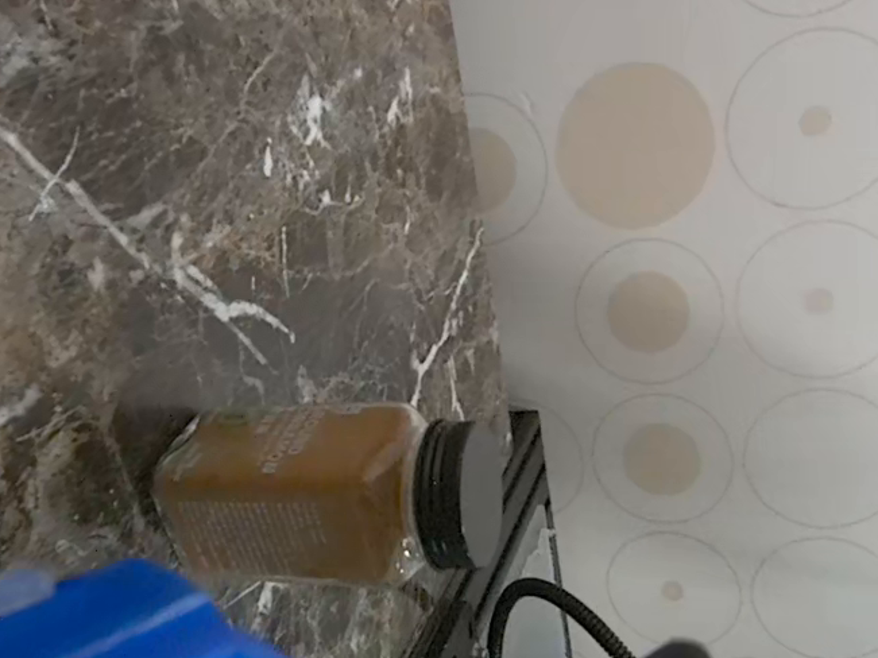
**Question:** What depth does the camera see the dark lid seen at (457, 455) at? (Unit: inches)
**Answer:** 10.2 inches

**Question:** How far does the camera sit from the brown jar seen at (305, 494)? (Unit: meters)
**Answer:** 0.272 meters

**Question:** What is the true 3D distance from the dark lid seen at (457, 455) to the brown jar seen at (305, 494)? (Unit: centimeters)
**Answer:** 4.8 centimeters

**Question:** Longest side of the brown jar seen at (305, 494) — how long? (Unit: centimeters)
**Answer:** 11.1 centimeters

